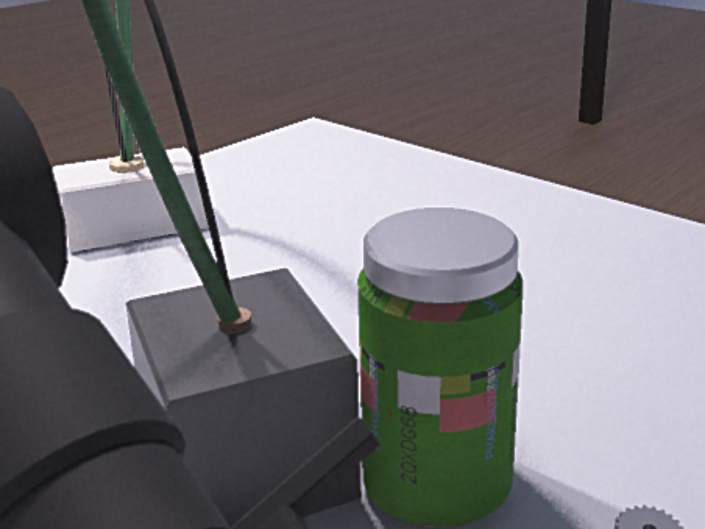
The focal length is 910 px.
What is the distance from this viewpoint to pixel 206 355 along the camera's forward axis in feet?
1.27

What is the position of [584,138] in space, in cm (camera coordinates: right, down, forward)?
(71.9, -39.1, 275.1)

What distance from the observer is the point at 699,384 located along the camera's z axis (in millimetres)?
485

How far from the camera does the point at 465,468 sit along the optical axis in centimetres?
37.9

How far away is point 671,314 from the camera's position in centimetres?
55.1

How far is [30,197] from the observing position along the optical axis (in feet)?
0.89

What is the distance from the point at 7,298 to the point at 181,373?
5.63 inches

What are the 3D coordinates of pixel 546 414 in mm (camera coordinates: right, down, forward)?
(100, 77, 467)

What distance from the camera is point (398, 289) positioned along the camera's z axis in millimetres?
350

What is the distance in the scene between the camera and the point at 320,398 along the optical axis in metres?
0.38

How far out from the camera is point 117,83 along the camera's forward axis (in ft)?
1.16

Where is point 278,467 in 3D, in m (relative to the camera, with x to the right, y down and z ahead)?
(-0.030, 0.084, 0.390)

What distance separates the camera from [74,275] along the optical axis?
0.62 meters
